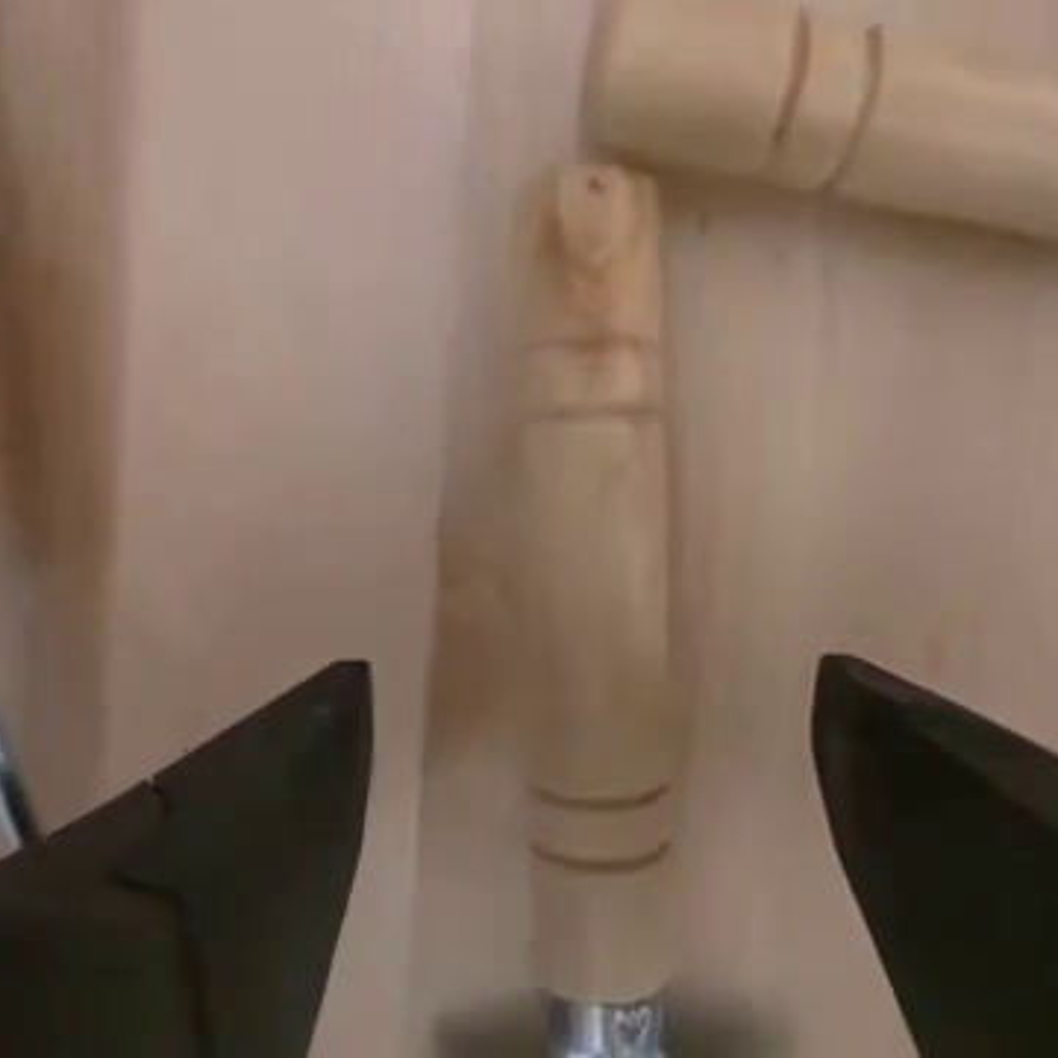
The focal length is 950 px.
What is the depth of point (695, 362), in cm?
11.5
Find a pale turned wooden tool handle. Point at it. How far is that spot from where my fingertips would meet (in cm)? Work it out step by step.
Where the fingertips would meet: pixel (601, 696), depth ≈ 10.9 cm
Pale turned wooden tool handle: pixel (606, 724), depth ≈ 10.9 cm
Ahead = object depth - fingertip depth = 10.9 - 10.9 = 0.0 cm
Right of the fingertips ≈ 0.1 cm
Down from the fingertips ≈ 0.3 cm
Total distance = sqrt(ahead^2 + right^2 + down^2) = sqrt(0.0^2 + 0.1^2 + 0.3^2) = 0.3 cm
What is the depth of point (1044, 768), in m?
0.08
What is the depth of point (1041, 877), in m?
0.07
